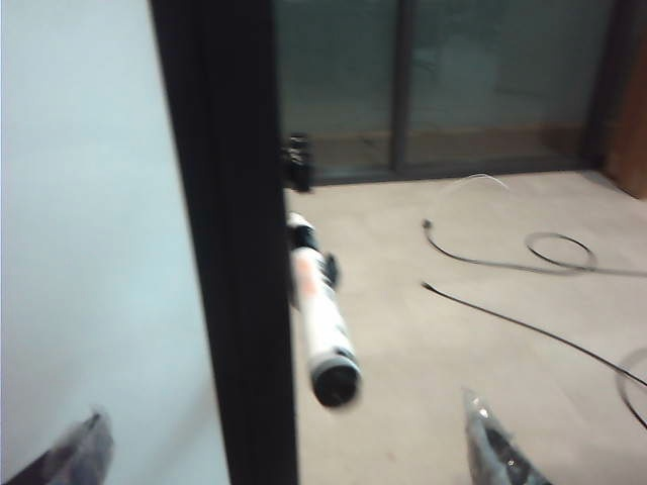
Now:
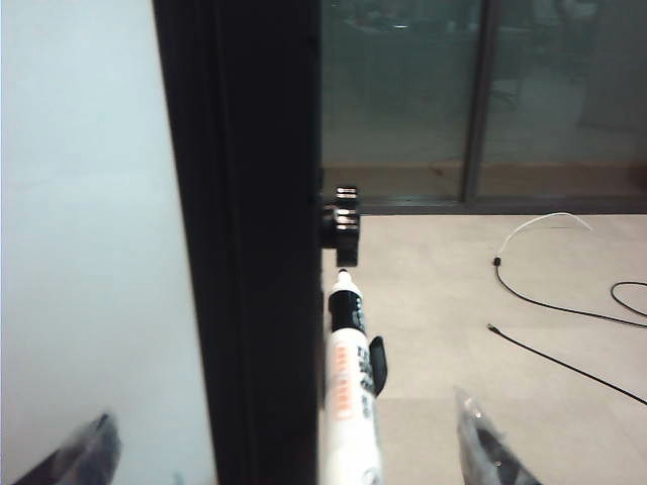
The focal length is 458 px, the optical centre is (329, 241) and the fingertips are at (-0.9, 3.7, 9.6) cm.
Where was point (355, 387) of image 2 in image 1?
[318, 282]
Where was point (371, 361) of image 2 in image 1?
[327, 268]
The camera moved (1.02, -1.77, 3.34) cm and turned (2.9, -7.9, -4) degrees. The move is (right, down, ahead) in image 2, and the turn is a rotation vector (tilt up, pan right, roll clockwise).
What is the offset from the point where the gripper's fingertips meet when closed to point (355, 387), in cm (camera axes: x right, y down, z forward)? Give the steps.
Same point in image 1: (318, 282)
Lens distortion: small
With the camera's turn undone = (318, 282) rotated by (-2.9, 7.9, 4) degrees = (378, 307)
Shift in y = 307 - 387 = -80 px
Pixels from centre = 307 - 241 = 66 px
Depth = (focal length * move down - pixels from centre * move ahead) / shift = (458 * (-1.77) - 66 * 3.34) / (-80) = (-810.66 - 220.44) / (-80) = -1031.1 / (-80) = 12.9 cm
Right of the camera = (x - centre x) * depth / focal length = (355 - 329) * 12.9 / 458 = 0.7 cm
Down from the camera = (y - centre y) * depth / focal length = (387 - 241) * 12.9 / 458 = 4.1 cm
From the fingertips = (right, down, depth) - fingertips = (0.7, 4.1, 12.9) - (-0.9, 3.7, 9.6) = (1.6, 0.4, 3.3) cm
Between the fingers? no
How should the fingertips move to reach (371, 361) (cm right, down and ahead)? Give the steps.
Same point in image 1: (327, 268)
Lens distortion: small
With the camera's turn undone = (327, 268) rotated by (-2.9, 7.9, 4) degrees = (388, 294)
Shift in y = 294 - 361 = -67 px
Pixels from centre = 294 - 241 = 53 px
Depth = (focal length * move down - pixels from centre * move ahead) / shift = (458 * (-1.77) - 53 * 3.34) / (-67) = (-810.66 - 177.02) / (-67) = -987.68 / (-67) = 14.7 cm
Right of the camera = (x - centre x) * depth / focal length = (371 - 329) * 14.7 / 458 = 1.3 cm
Down from the camera = (y - centre y) * depth / focal length = (361 - 241) * 14.7 / 458 = 3.9 cm
From the fingertips = (right, down, depth) - fingertips = (1.3, 3.9, 14.7) - (-0.9, 3.7, 9.6) = (2.2, 0.2, 5.1) cm
Between the fingers? no
